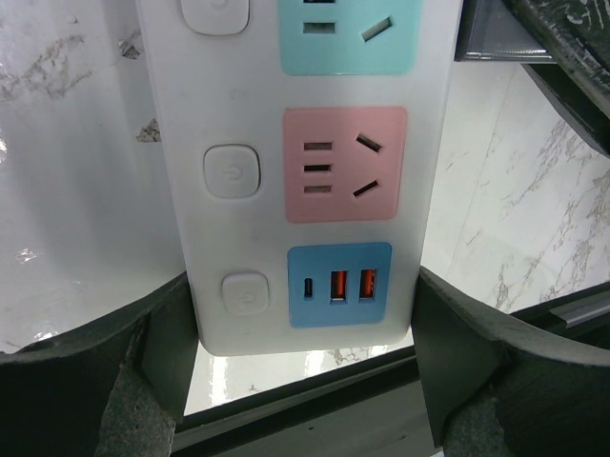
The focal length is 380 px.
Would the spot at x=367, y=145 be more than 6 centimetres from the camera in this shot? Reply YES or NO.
YES
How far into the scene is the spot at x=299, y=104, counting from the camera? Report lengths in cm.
9.5 centimetres
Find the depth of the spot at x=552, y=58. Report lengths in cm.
10.0 centimetres
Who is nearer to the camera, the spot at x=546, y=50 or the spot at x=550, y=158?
the spot at x=546, y=50
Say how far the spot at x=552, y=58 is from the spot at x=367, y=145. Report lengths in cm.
5.5 centimetres
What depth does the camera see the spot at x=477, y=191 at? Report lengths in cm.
21.3 centimetres
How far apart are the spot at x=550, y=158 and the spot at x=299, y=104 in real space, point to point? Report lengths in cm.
20.7 centimetres
